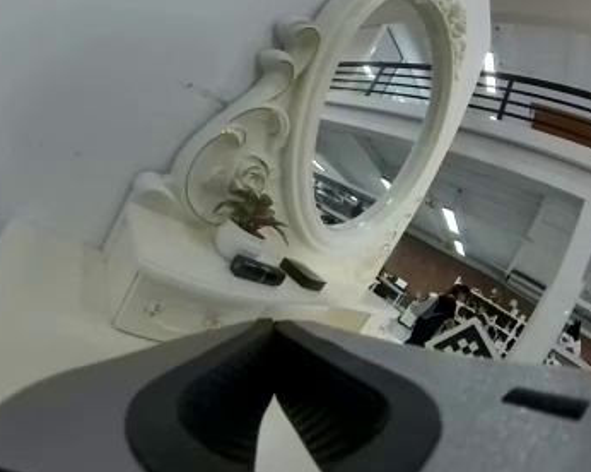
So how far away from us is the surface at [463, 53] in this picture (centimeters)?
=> 52.6 centimeters.
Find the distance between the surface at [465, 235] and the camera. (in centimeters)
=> Estimated at 450.1 centimeters.
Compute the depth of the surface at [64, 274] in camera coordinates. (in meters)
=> It's about 0.214 meters away.
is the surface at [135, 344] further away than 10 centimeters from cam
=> Yes
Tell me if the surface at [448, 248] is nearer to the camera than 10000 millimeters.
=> Yes
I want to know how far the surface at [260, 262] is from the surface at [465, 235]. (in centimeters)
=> About 532.4 centimeters apart.
